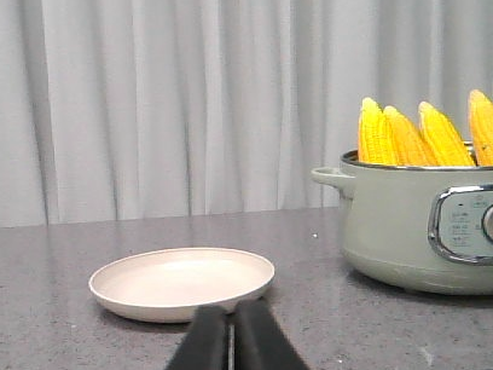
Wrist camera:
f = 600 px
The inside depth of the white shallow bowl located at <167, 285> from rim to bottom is 2.0 cm.
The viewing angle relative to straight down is 81 degrees.
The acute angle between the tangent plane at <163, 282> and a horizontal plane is 3 degrees.
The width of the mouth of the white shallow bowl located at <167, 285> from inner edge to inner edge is 18.5 cm.
